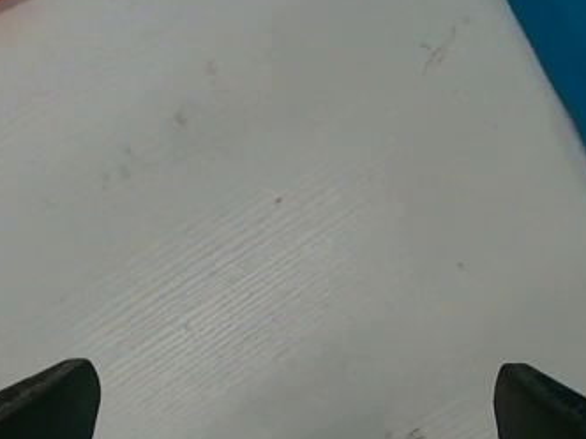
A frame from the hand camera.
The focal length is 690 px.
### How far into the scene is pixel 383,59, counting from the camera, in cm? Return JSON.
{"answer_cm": 35.0}

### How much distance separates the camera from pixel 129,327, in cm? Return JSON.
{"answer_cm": 32.9}

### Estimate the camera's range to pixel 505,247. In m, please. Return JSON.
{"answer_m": 0.331}

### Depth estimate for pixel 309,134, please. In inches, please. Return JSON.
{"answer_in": 13.5}

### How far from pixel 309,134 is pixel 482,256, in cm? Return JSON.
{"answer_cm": 10.3}

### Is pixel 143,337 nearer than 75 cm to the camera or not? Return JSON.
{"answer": true}

